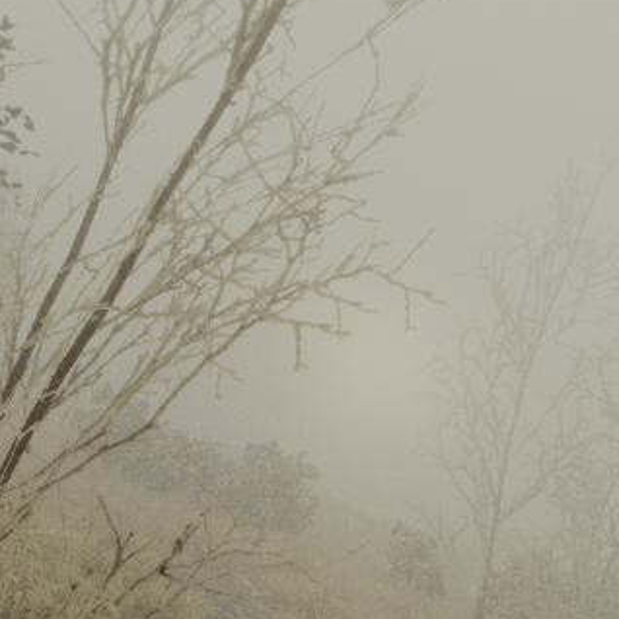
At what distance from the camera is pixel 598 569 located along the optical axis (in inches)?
870

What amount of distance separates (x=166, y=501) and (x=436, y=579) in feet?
34.0

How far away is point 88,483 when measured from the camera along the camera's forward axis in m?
21.2

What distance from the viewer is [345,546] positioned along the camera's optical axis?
2837 centimetres

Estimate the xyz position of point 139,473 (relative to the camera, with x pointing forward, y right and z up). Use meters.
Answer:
(26.26, -7.22, -6.69)

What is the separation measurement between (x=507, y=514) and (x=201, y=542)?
30.8ft

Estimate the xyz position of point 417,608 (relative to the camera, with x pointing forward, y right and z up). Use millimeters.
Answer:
(21066, 3287, -9293)

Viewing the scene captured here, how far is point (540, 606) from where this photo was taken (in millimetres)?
20949

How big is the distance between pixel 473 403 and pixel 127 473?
1457 cm

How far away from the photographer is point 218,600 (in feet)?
50.6

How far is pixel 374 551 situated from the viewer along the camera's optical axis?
30.7 metres

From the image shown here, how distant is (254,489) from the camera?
2614cm

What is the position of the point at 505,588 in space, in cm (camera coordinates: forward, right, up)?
(2374, 678, -970)

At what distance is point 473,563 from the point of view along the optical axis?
3020cm

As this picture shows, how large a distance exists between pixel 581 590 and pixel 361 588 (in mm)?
6408

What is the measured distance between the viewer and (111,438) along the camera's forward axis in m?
26.2

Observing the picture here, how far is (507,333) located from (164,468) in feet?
45.3

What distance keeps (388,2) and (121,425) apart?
2327cm
